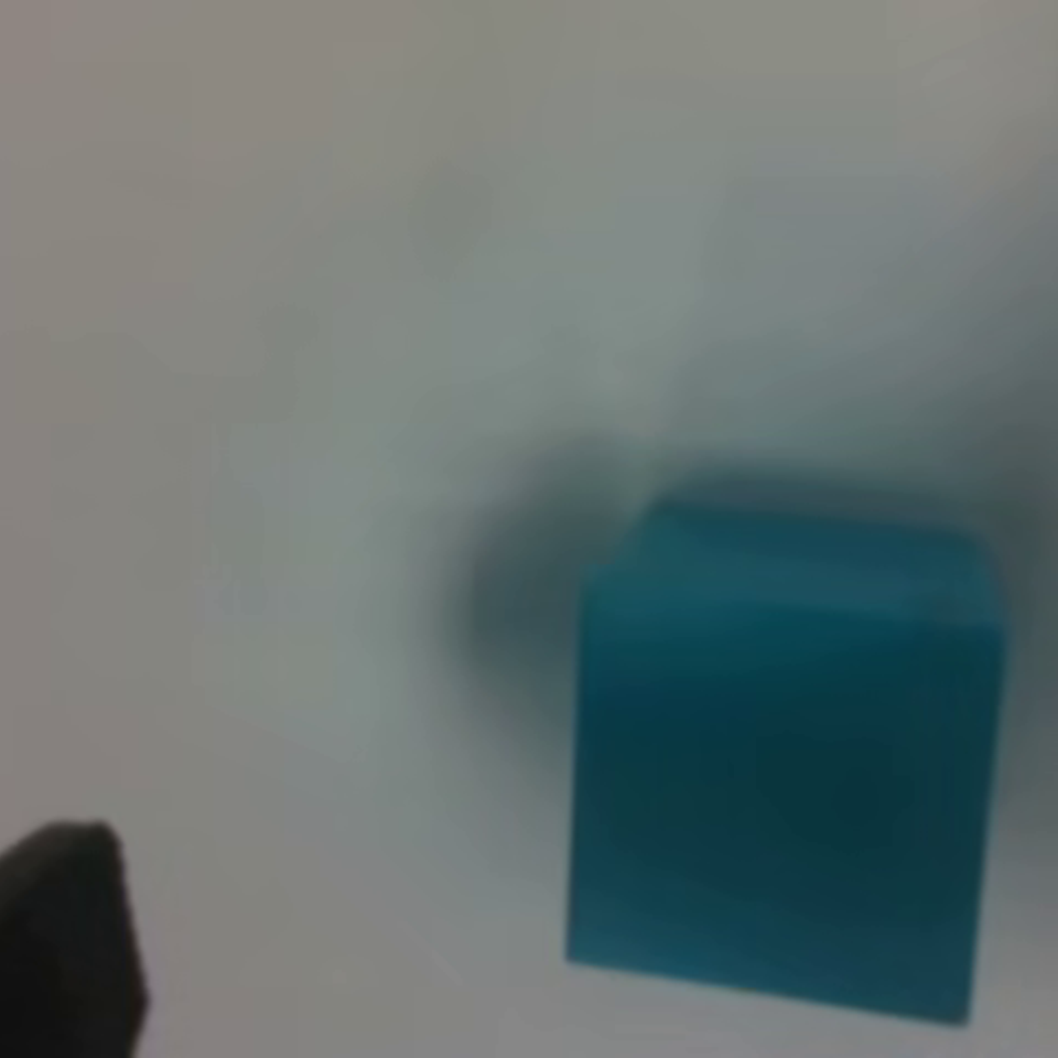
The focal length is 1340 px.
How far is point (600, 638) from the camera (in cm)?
12.9
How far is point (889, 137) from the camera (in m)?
0.15
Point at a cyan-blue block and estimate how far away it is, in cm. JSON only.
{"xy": [794, 673], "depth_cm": 12.6}
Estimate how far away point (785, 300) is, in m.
0.16
